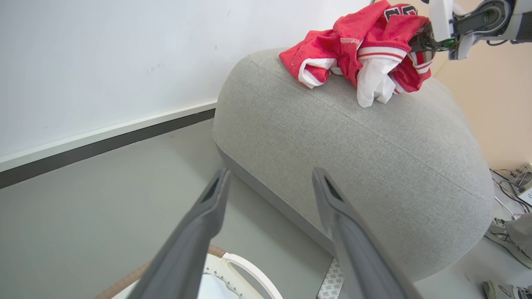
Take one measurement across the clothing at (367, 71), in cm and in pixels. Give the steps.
True size ≈ 15.7 cm
Edge pixels: (344, 16), (380, 101)
Apparent size = sqrt((380 - 344)^2 + (101 - 16)^2) = 92 px
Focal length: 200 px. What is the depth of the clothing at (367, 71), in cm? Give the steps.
Depth = focal length * true size / apparent size = 200 * 15.7 / 92 = 34.1 cm
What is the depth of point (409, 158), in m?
0.304
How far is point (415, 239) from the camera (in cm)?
31.2
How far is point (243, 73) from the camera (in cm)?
40.6
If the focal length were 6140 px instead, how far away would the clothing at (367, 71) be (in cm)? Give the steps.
Depth = focal length * true size / apparent size = 6140 * 15.7 / 92 = 1047.8 cm
